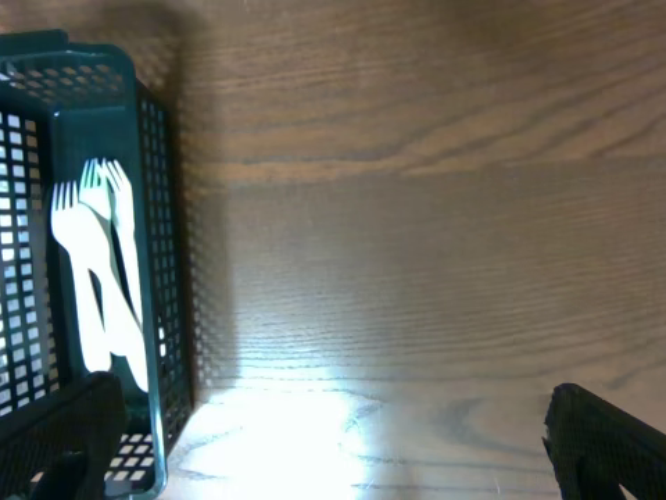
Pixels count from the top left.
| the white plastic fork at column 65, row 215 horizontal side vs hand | left |
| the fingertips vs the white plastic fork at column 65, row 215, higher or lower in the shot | lower |
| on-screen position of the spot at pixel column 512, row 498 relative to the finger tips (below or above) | below |
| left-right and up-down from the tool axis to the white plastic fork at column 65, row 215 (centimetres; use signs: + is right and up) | -21.0, -5.2 |
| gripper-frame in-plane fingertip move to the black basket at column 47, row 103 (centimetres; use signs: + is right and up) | -22.0, 3.0 |
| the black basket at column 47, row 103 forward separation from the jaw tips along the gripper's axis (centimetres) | 28.5 |
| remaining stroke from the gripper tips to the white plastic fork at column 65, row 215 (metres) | 0.256 |
